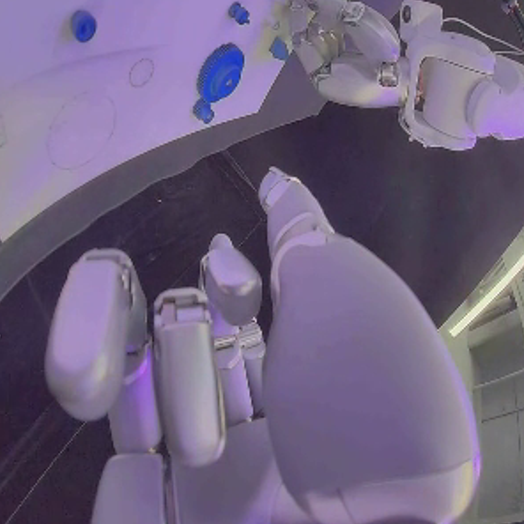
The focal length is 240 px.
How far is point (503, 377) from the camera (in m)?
2.074
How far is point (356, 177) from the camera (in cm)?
97.3
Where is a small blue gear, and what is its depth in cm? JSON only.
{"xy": [222, 71], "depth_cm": 21.5}
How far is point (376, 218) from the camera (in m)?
1.024
